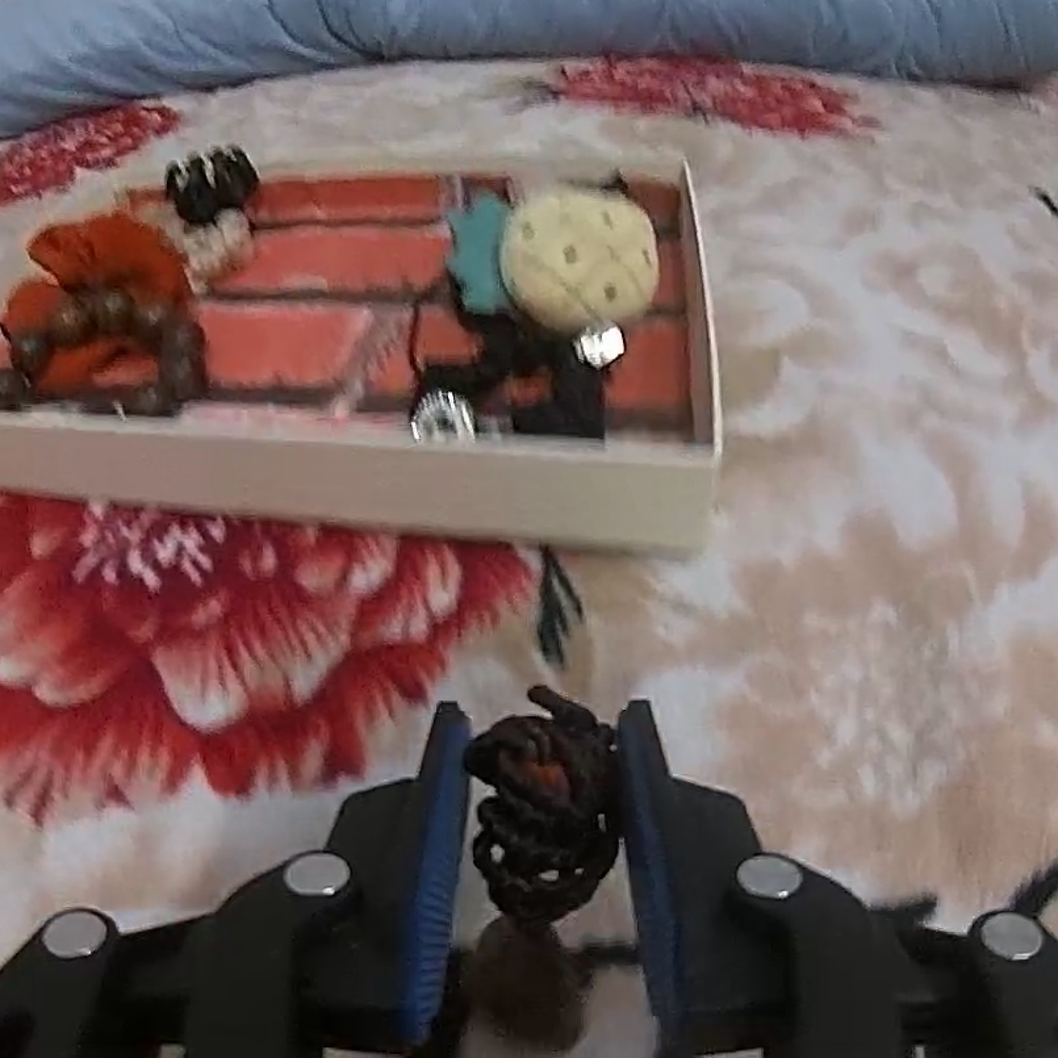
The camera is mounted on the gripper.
[request] Let's figure out how wide the cream round cookie-shaped charm at (576, 251) is. In centimeters, please. Roughly is fine.
[reply] 5 cm.
